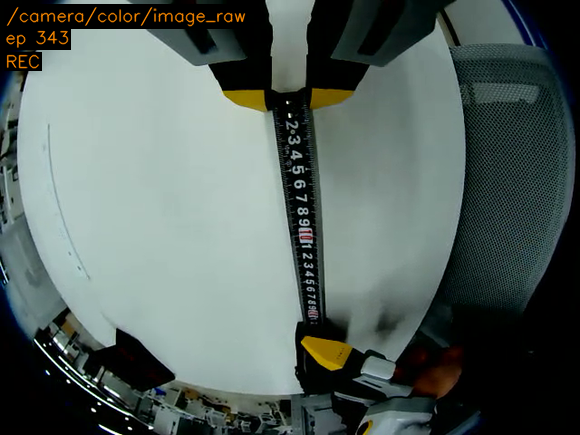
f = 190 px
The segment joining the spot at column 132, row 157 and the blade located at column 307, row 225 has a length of 170 millimetres.
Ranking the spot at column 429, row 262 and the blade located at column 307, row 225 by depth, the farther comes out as the spot at column 429, row 262.
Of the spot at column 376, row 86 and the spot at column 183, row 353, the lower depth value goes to the spot at column 376, row 86.
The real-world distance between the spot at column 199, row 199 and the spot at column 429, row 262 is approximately 253 millimetres.
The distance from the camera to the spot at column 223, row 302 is 183 millimetres.
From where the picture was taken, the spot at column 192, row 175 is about 141 millimetres away.
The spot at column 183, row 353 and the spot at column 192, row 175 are 334 millimetres apart.
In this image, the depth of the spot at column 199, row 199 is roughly 147 millimetres.
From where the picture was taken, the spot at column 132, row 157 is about 133 millimetres away.
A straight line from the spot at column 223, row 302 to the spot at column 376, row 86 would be 254 millimetres long.
